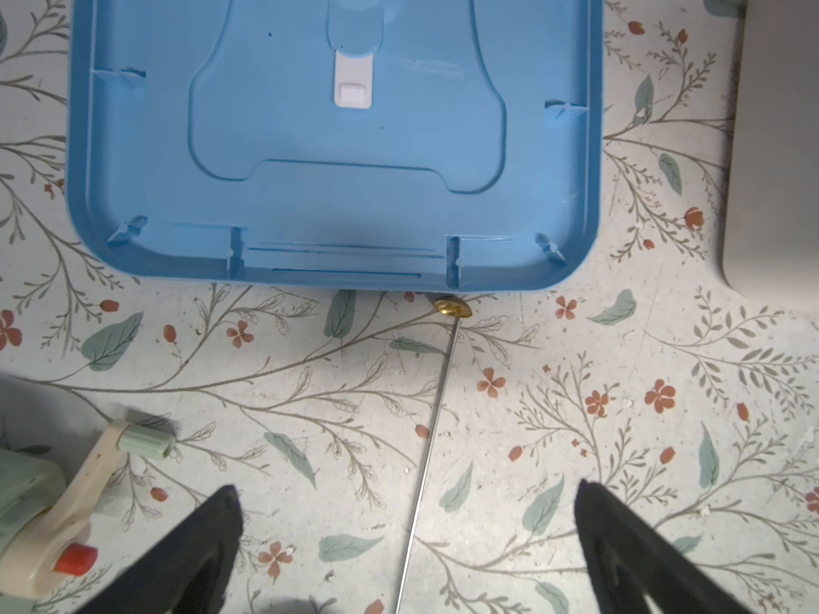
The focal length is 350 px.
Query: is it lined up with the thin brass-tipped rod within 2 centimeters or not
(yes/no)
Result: No
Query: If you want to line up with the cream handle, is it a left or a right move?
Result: left
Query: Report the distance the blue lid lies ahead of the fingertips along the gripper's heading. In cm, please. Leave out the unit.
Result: 12.4
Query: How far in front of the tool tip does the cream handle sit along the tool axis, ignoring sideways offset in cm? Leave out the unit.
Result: 1.4
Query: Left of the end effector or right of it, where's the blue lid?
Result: left
